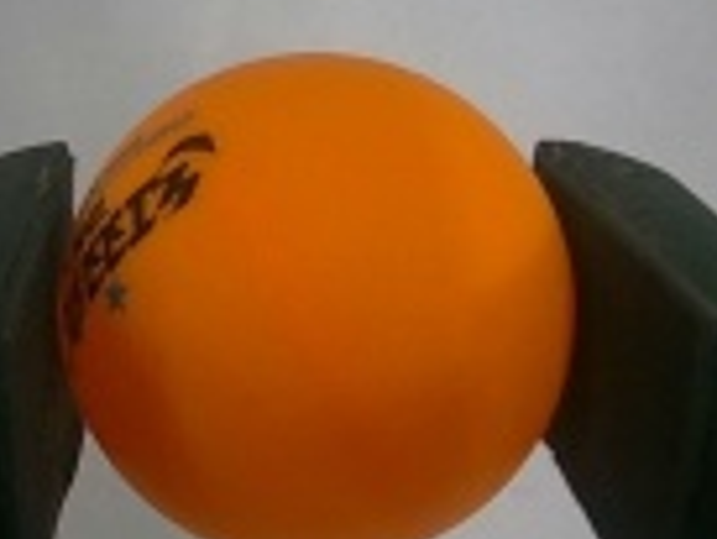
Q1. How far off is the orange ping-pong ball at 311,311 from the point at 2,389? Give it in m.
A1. Estimated: 0.022 m.

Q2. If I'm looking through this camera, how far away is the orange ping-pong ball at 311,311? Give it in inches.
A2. Depth: 3.2 in.

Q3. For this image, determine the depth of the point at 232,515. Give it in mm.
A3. Close to 85 mm.

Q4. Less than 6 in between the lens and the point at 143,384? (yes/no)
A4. yes

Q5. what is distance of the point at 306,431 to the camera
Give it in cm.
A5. Close to 8.1 cm.

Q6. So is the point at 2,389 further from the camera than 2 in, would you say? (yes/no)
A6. yes

